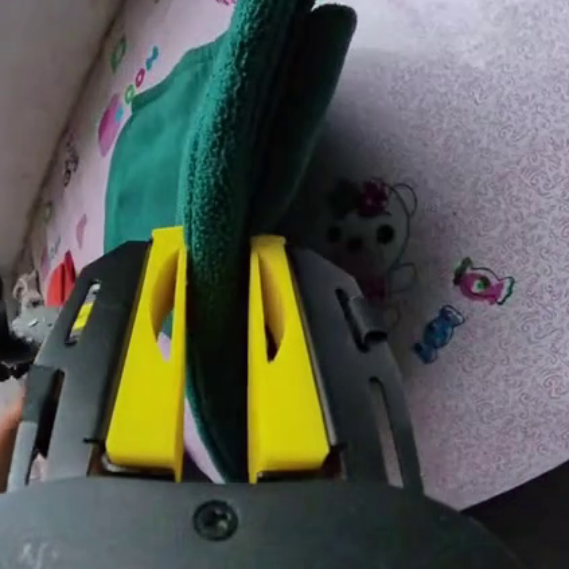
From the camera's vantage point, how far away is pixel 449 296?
0.258 metres

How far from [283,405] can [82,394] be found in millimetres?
39

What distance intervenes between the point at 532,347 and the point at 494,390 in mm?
38

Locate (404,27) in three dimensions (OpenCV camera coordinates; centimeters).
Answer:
(10.9, -20.6, 26.1)

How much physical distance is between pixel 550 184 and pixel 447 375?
0.144 metres

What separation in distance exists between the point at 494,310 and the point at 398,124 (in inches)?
6.13

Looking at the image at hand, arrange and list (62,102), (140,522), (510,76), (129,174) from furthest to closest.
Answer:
(62,102) → (129,174) → (510,76) → (140,522)

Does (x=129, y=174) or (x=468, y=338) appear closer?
(x=468, y=338)

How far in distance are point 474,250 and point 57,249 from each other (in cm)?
112.1

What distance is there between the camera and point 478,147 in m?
0.235

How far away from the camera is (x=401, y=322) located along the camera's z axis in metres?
0.285

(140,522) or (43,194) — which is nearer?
(140,522)

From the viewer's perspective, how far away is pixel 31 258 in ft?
4.302

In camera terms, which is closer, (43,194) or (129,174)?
(129,174)

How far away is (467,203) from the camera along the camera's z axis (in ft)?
0.805

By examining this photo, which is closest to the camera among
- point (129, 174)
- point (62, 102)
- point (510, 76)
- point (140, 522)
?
point (140, 522)

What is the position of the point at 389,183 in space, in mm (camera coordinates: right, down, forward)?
(85, -77, 287)

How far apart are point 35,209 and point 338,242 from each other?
55.75 inches

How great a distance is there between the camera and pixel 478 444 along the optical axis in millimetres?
241

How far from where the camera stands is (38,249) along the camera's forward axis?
120.4cm

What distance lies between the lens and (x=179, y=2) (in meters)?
0.509

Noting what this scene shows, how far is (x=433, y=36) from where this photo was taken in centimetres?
24.5

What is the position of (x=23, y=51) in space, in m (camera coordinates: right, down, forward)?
(-0.663, -0.593, 0.685)
